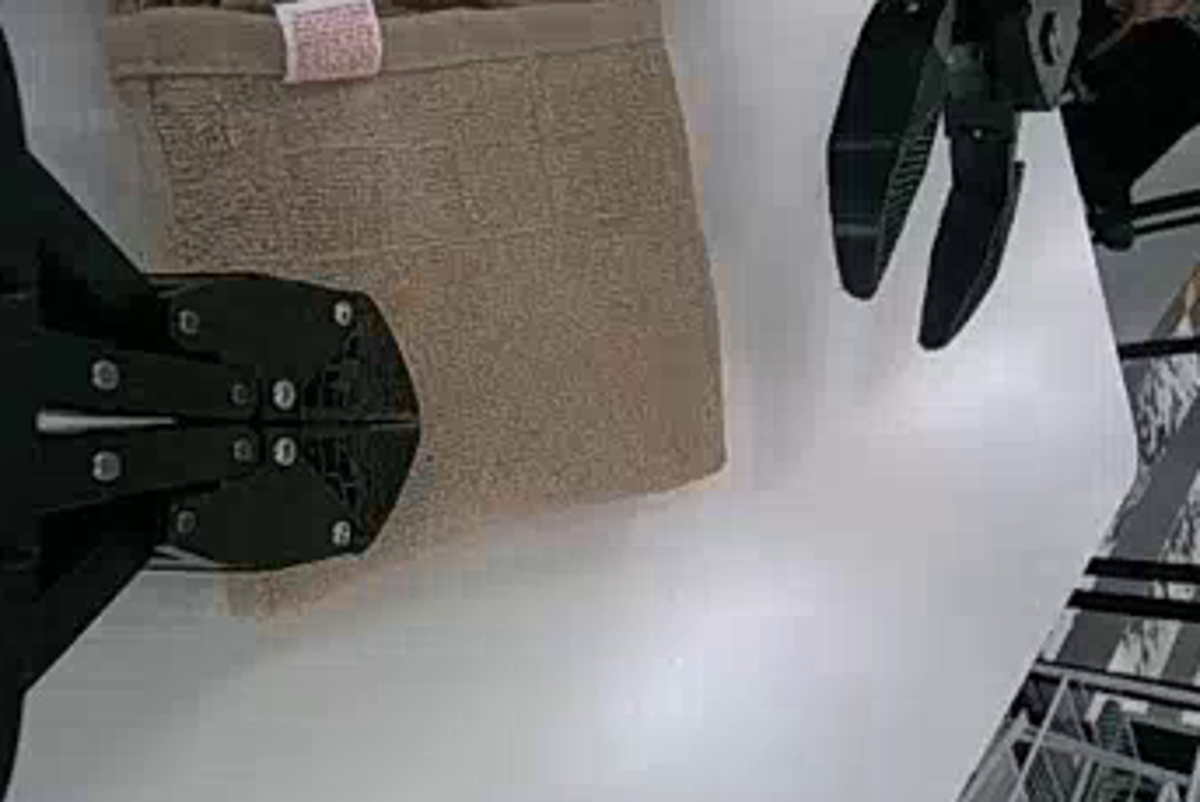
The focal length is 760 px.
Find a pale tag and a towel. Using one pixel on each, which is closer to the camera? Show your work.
Pale tag: at (330, 40), depth ≈ 23.1 cm
Towel: at (551, 330), depth ≈ 27.7 cm
Depths: 23.1 < 27.7
Closer: pale tag
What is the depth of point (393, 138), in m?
0.246
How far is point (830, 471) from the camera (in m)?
0.423
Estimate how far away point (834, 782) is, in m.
0.409
